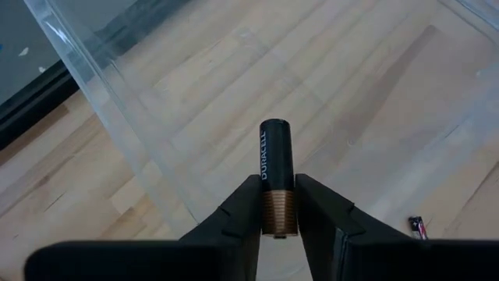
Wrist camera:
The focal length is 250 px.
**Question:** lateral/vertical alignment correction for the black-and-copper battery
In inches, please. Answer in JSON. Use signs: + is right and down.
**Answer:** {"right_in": 0.0, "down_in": -0.3}

